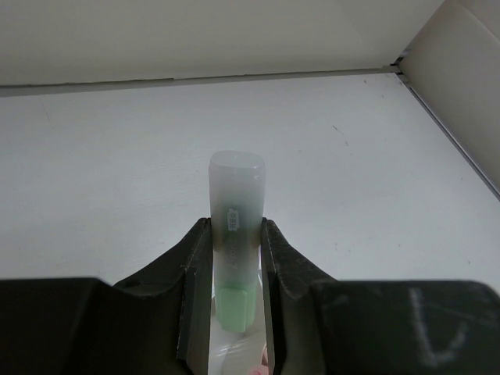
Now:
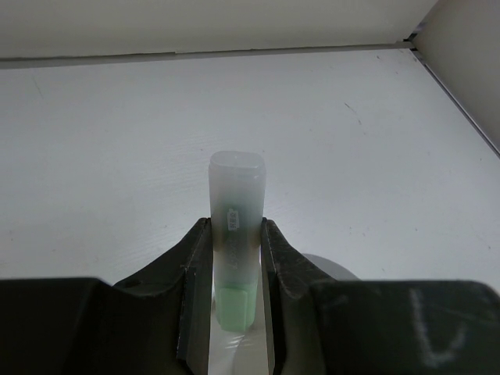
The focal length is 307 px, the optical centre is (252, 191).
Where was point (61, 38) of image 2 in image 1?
[68, 67]
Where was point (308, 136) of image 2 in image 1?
[297, 156]
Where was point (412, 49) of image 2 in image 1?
[397, 73]
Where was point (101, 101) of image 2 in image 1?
[103, 124]
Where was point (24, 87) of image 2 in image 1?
[33, 112]
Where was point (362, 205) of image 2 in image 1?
[348, 222]
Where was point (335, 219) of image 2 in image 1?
[321, 235]
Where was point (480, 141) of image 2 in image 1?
[462, 161]
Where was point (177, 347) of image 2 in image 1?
on the gripper
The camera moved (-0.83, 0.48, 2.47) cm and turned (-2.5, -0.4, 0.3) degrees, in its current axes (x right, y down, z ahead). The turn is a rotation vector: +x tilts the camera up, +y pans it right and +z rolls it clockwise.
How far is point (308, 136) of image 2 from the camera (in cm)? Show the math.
In image 1: (297, 156)
Lens distortion: small
Without the rotation = (297, 156) rotated by (2.5, 0.4, -0.3) degrees = (299, 142)
Parallax in x = 299 - 308 = -9 px, too small to triangulate
Depth ≈ 41.2 cm
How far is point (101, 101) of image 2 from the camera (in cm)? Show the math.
In image 1: (103, 124)
Lens distortion: small
Without the rotation = (103, 124) rotated by (2.5, 0.4, -0.3) degrees = (104, 111)
Parallax in y = 111 - 101 = 10 px
Pixels from centre = 111 - 191 = -80 px
Depth = (focal length * move down - pixels from centre * move ahead) / parallax = (307 * 0.48 - (-80) * 2.47) / 10 = (147.36 - (-197.6)) / 10 = 344.96 / 10 = 34.5 cm
